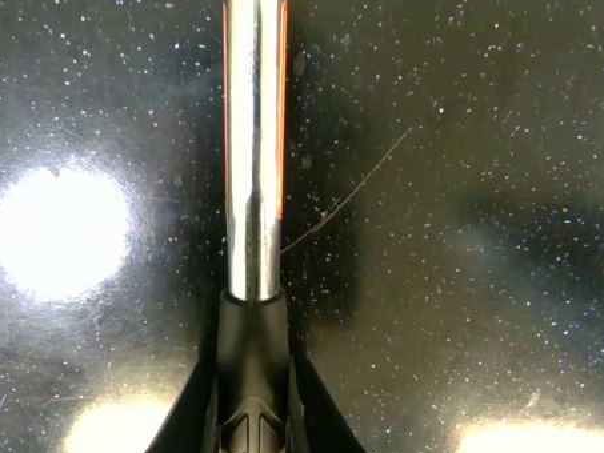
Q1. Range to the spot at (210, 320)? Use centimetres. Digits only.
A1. 9.3

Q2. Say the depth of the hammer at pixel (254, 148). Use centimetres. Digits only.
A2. 7.8

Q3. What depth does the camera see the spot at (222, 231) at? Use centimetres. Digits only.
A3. 8.7

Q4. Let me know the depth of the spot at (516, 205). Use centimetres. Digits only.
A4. 9.5

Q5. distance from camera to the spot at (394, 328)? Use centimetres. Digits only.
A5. 9.9

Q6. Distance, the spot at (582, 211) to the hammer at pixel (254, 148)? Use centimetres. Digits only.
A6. 7.0

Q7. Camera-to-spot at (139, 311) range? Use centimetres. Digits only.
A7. 9.0

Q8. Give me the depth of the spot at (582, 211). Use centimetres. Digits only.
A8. 9.7

